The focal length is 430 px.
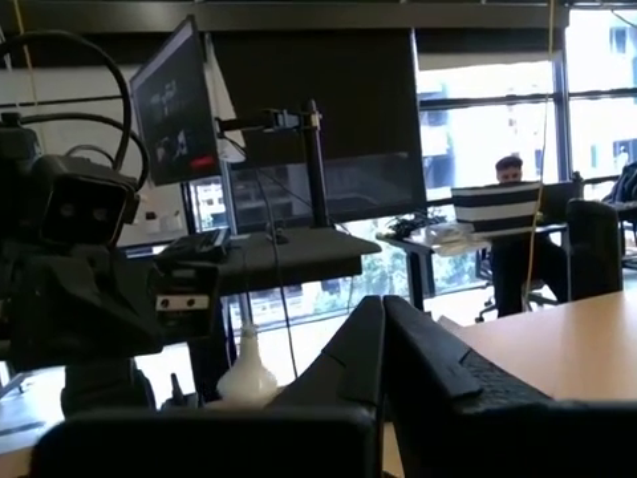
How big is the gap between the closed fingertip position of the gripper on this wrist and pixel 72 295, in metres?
0.179

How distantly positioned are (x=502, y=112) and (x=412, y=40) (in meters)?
0.957

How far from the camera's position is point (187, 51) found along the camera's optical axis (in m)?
0.914

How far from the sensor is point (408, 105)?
3.314 metres

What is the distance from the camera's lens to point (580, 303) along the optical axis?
100.7 centimetres

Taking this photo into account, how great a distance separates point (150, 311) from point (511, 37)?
12.989ft

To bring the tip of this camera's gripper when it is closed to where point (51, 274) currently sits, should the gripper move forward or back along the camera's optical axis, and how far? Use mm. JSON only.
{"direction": "forward", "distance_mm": 115}

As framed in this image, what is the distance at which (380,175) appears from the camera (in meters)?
3.353

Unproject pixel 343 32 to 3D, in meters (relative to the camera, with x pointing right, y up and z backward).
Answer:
(0.185, 1.520, -3.159)

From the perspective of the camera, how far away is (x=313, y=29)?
3107 millimetres

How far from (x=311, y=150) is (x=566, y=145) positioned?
10.680ft

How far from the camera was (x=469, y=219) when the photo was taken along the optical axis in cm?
214.3

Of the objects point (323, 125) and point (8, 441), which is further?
point (323, 125)

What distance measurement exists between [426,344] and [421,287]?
8.043 feet

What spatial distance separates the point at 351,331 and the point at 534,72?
13.439ft

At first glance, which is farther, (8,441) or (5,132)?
(8,441)

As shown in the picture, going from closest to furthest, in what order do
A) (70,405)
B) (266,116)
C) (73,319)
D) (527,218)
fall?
(73,319)
(70,405)
(266,116)
(527,218)

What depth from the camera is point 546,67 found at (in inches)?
137.79

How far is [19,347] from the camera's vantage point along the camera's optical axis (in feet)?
0.716

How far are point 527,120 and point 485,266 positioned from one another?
144.4 cm

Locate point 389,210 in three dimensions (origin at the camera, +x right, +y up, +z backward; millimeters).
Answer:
(569, 226, -3395)

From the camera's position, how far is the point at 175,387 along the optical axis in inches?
28.34

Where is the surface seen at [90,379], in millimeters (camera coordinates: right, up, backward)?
(-252, -156, -491)

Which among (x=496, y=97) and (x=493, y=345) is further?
(x=496, y=97)

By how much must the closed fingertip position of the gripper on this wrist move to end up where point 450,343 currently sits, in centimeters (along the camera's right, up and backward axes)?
(0.7, 0.0, 3.2)

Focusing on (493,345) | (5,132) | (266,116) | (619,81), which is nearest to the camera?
(5,132)

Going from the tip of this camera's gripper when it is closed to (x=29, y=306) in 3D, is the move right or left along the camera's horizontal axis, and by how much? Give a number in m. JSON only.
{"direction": "left", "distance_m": 0.159}
